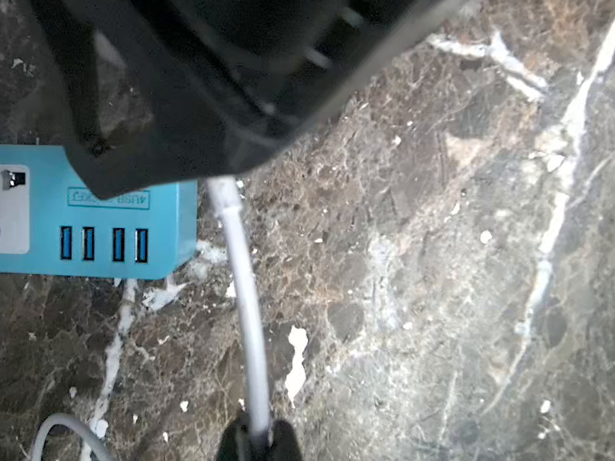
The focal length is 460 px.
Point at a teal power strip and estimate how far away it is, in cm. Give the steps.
Pixel: (9, 215)
Opposite edges: (3, 272), (10, 145)
Span in pixels = √((10 − 3)² + (272 − 145)²) = 127 px
Real span ≈ 4.8 cm
Depth = focal length × real span / span in pixels = 460 × 4.8 / 127 = 17.4 cm
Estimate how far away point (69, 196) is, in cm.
18.3
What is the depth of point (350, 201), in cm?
20.1
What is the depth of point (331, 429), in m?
0.205
